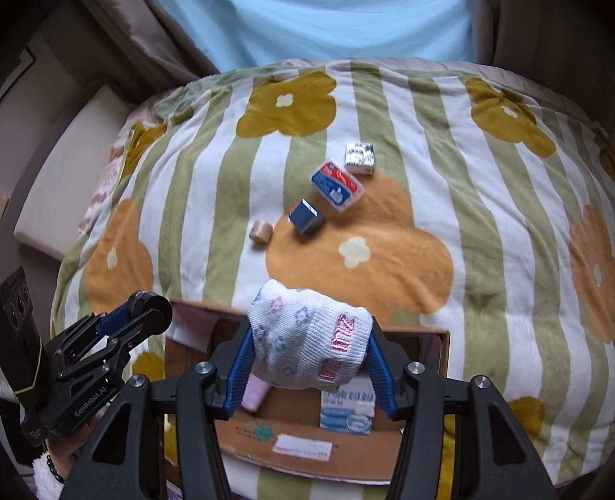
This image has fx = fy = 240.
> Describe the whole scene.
A black gripper with blue finger pads holds a white patterned knitted item over an open cardboard box with a few things inside. The box sits on a bed covered in green and white striped bedding with large orange and mustard flowers, where several small objects lie. Another black robotic device is at the left, with part of a person's hand near it.
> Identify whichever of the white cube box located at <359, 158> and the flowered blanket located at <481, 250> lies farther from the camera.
The white cube box.
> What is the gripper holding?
It is holding a white knitted item with a small colored pattern and pink lettering.
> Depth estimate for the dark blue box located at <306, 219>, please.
13.8 inches.
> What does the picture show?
A robot gripper holds a white patterned knitted item above an open cardboard box on a bed with striped, flowered bedding.
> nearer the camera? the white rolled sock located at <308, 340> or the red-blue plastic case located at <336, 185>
The white rolled sock.
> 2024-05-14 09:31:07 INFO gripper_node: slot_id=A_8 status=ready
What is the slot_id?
A_8
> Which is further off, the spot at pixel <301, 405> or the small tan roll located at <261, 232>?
The small tan roll located at <261, 232>.
